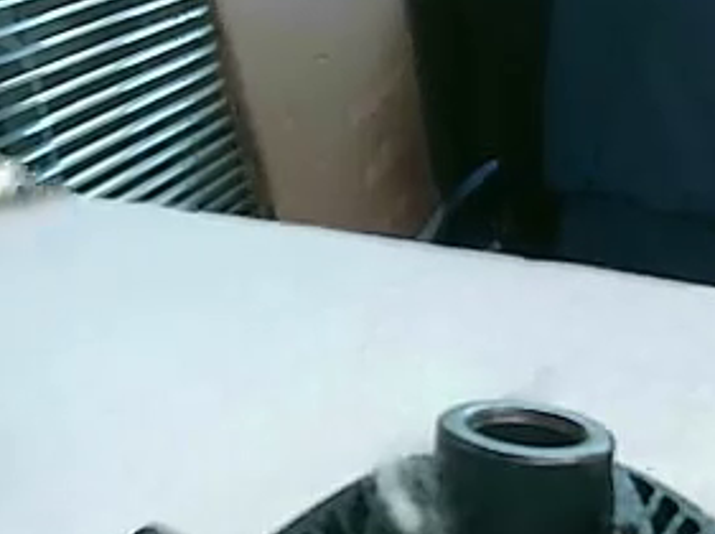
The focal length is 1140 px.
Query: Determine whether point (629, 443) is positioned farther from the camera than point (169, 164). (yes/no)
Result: no
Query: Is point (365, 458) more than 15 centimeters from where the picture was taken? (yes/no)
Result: yes
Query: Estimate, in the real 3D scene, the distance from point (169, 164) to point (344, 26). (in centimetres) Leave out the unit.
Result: 27.9
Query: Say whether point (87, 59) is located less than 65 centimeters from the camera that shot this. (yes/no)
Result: no
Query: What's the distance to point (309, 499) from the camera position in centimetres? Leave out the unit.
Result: 35.2
